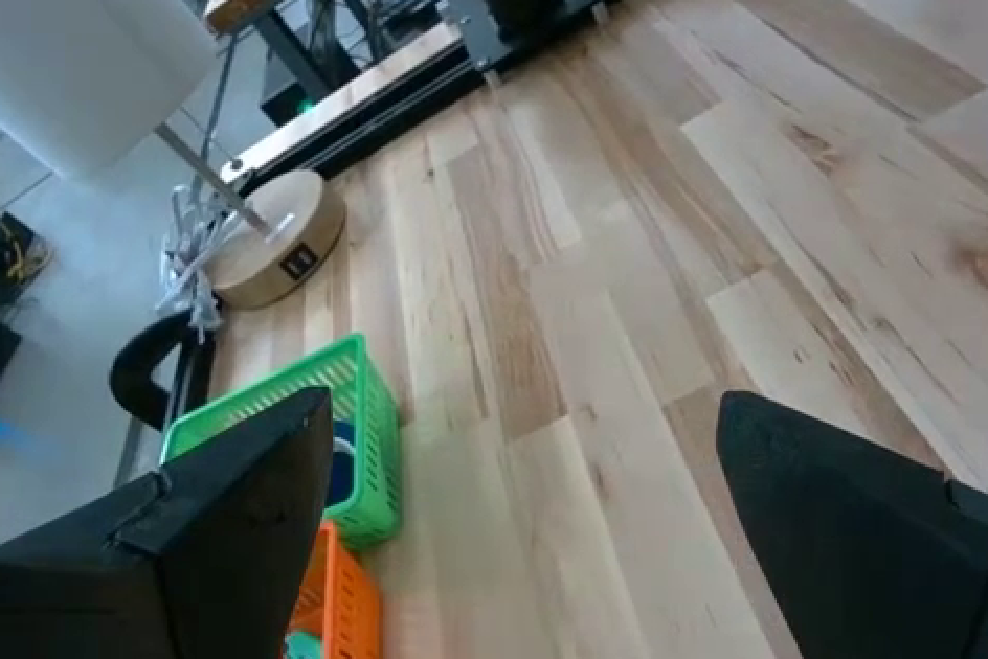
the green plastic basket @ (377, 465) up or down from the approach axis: down
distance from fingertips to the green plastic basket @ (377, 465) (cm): 27
